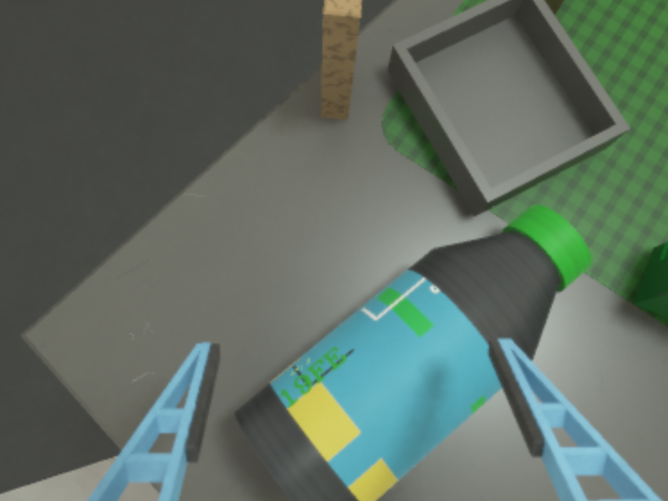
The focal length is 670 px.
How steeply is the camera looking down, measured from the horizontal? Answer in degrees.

78

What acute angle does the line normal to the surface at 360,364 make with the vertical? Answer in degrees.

26

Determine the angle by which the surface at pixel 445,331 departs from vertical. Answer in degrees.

86

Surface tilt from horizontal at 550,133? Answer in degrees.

0

